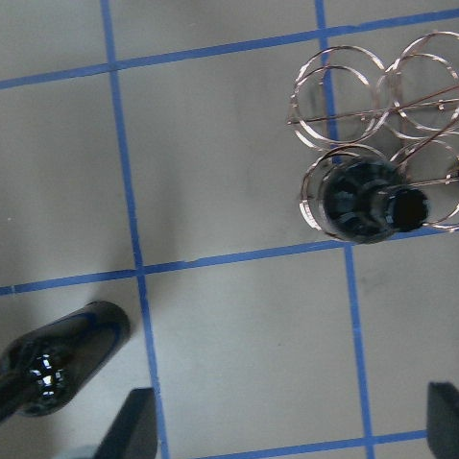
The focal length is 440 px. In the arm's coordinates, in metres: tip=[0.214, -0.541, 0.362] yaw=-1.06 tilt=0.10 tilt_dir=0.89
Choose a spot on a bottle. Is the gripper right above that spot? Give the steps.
Bottle: at (45, 365)
Where the gripper would land: (279, 280)
Error right in the image ≈ -0.192 m
Error up in the image ≈ -0.048 m
Image right, in the arm's axes = (cos(yaw), sin(yaw)) = (cos(-1.06), sin(-1.06)) = (0.489, -0.872)
Image up, in the arm's axes = (-sin(yaw), cos(yaw)) = (0.872, 0.489)
Move = error right × image right + error up × image up = -0.192 × (0.489, -0.872) + (-0.048) × (0.872, 0.489) = (-0.136, 0.144) m
New position = tip + move = (0.214, -0.541) + (-0.136, 0.144) = (0.078, -0.397) m
Distance to move = √((-0.136)² + 0.144²) = 0.198 m
Lined up (within 0.02 m)? 0.198 ≥ 0.02, so no
